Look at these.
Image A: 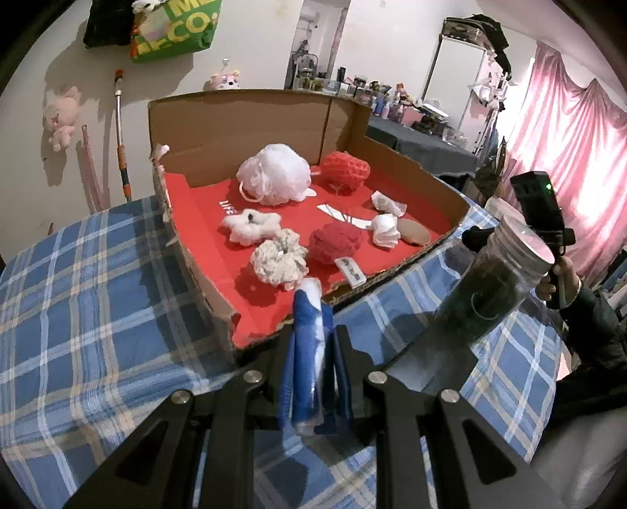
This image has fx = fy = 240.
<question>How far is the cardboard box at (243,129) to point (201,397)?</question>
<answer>approximately 13.0 inches</answer>
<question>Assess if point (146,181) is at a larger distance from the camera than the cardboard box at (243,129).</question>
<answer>yes</answer>
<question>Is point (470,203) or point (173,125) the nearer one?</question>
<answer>point (173,125)</answer>
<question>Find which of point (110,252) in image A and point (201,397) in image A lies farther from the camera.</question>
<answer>point (110,252) in image A</answer>
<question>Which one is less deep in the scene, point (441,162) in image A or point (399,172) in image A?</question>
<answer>point (399,172) in image A</answer>
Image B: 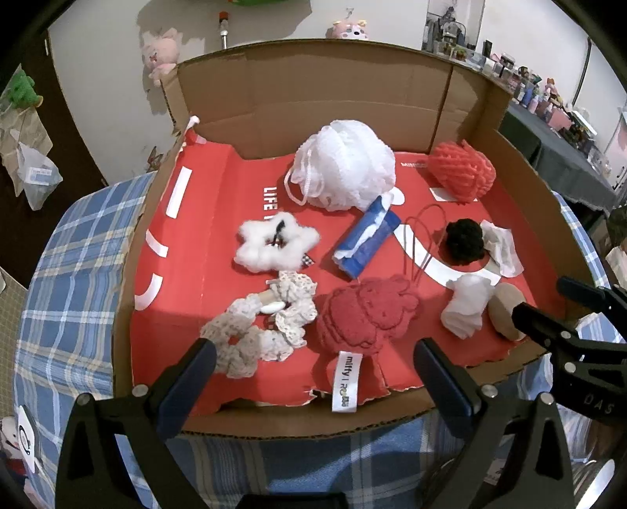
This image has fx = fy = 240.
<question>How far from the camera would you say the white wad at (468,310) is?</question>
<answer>approximately 5.6 inches</answer>
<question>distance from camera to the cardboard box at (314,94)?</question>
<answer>approximately 7.6 inches</answer>
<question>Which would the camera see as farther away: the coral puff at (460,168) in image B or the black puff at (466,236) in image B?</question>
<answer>the coral puff</answer>
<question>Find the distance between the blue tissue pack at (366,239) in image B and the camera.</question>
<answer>approximately 6.7 inches</answer>
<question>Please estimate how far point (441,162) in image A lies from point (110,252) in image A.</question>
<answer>approximately 53.3 inches</answer>
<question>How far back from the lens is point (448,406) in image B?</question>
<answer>approximately 2.7 inches</answer>
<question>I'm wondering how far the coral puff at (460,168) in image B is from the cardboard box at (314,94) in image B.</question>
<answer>approximately 6.5 inches</answer>
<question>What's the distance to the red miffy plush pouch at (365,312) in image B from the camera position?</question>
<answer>approximately 5.1 inches</answer>
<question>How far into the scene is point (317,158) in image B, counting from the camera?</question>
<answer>approximately 6.5 inches</answer>
